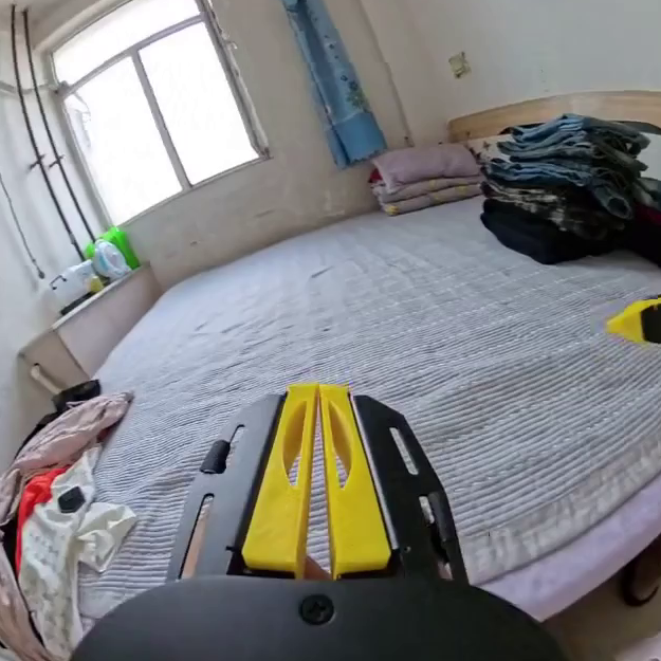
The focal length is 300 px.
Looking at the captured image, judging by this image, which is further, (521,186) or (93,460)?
(521,186)

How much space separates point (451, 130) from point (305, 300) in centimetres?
192.6

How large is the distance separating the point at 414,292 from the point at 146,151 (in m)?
2.446

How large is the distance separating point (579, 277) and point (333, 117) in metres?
1.838

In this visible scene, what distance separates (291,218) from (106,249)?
1.296 m

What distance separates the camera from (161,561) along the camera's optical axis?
26.2cm

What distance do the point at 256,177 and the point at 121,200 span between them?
1217 millimetres

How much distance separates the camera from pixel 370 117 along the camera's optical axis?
1.740 m

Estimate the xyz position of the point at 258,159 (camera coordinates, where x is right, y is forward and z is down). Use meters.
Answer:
(-0.487, 1.895, -1.212)

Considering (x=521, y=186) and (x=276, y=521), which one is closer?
(x=276, y=521)

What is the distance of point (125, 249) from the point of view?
6.229ft

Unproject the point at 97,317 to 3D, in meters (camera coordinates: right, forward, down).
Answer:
(-1.253, 1.328, -0.115)

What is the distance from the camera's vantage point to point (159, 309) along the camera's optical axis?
1.542 metres

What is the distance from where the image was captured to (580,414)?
0.278 meters

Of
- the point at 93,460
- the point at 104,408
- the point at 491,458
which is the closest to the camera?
the point at 491,458

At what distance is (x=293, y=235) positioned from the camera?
2116 mm

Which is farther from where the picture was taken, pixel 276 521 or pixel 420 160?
pixel 420 160

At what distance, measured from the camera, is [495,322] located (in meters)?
0.502

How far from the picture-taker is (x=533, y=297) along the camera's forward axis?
21.06 inches

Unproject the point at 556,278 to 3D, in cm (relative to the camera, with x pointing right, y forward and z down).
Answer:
(52.0, 57.5, -13.8)

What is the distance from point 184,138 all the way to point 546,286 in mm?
2491

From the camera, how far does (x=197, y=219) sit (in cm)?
199.6

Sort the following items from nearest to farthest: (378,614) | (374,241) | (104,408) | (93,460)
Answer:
(378,614), (93,460), (104,408), (374,241)
